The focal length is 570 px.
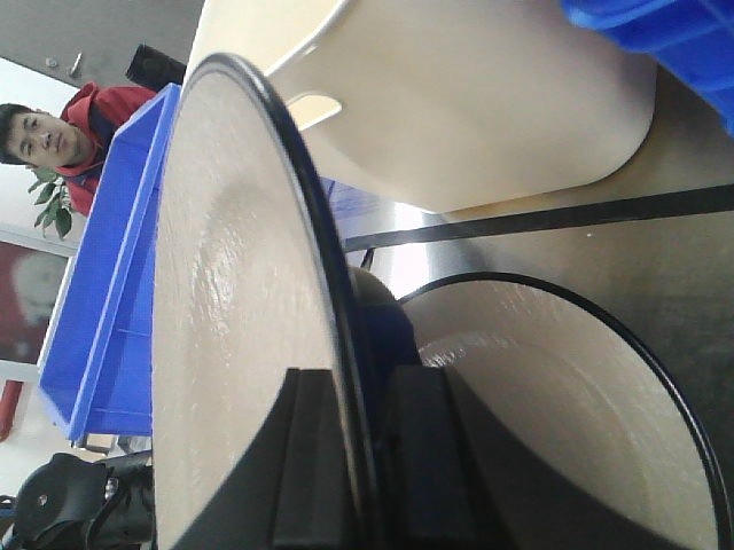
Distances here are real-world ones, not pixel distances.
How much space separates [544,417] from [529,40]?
0.187 meters

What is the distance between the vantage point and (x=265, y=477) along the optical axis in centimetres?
7.9

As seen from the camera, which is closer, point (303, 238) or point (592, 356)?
point (303, 238)

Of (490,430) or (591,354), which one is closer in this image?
(490,430)

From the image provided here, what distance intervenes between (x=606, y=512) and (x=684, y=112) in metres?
0.345

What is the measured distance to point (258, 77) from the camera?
0.123 metres

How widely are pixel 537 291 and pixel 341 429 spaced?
21.9 cm

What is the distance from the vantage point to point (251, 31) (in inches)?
17.39

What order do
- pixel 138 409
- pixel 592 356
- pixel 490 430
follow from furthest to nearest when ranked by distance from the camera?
pixel 138 409 → pixel 592 356 → pixel 490 430

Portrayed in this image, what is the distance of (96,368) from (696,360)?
577 mm

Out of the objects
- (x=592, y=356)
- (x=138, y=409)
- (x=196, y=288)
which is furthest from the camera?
(x=138, y=409)

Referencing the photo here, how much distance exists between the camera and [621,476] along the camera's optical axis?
0.862 feet

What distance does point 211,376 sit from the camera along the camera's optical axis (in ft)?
0.746

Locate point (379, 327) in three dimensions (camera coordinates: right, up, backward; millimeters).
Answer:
(3, -15, -121)

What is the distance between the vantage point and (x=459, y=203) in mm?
462

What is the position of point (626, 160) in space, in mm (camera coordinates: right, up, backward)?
(169, 63, -373)

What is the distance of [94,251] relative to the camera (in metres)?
0.871

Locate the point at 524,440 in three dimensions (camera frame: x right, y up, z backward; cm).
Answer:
(8.5, -9.9, -31.0)

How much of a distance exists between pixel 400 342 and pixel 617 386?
0.188m

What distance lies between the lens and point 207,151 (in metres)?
0.197

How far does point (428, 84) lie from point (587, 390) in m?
0.169

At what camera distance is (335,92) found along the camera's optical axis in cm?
28.7

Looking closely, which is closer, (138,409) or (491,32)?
(491,32)
